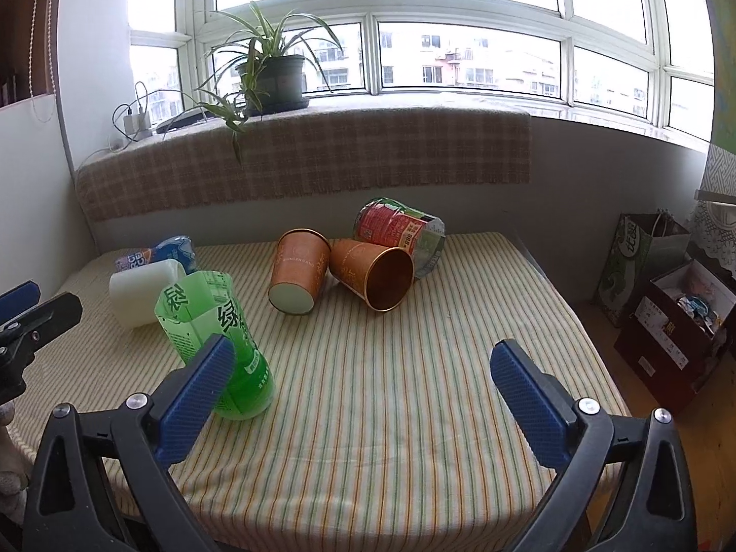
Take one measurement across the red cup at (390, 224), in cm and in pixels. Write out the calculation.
Physical span ≈ 11.8 cm
Endpoints: (363, 207), (439, 255)
Apparent span = sqrt((439 - 363)^2 + (255 - 207)^2) = 90 px
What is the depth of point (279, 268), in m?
0.339
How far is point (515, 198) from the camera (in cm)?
51.9
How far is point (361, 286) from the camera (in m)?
0.320
